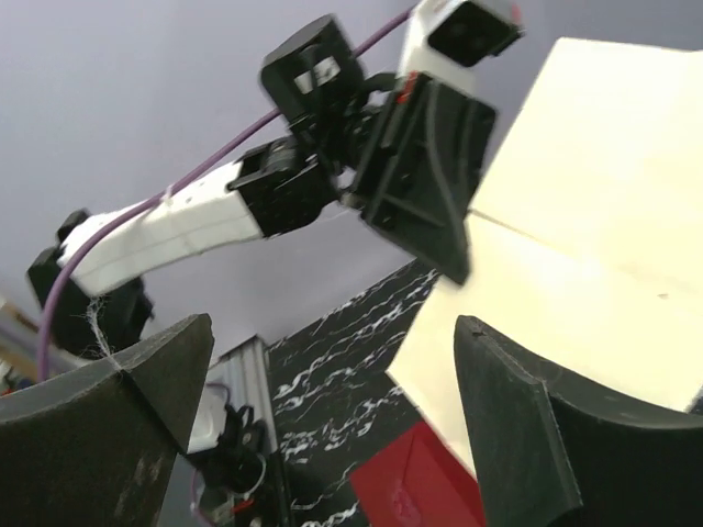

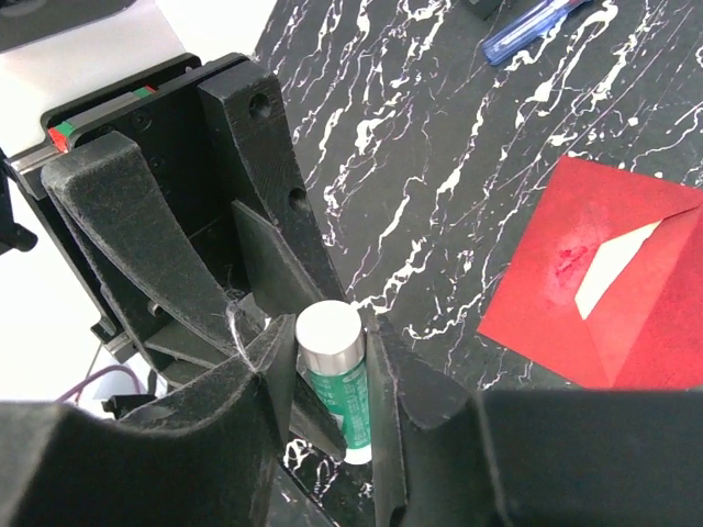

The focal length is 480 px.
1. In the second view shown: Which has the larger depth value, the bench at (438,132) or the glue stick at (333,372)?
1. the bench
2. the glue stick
1.
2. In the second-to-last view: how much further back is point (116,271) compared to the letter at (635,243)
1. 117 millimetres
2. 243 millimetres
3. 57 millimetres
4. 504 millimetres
2.
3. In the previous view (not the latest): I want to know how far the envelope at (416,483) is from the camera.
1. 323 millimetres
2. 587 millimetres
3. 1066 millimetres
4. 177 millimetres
2.
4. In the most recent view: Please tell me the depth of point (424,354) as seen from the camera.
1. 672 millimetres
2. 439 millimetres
2.
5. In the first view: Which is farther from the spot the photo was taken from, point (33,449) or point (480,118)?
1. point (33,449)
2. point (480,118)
2.
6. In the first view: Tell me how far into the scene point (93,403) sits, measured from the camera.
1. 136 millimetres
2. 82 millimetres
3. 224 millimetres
2.
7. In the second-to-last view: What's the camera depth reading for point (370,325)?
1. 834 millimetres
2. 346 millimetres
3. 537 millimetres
1.
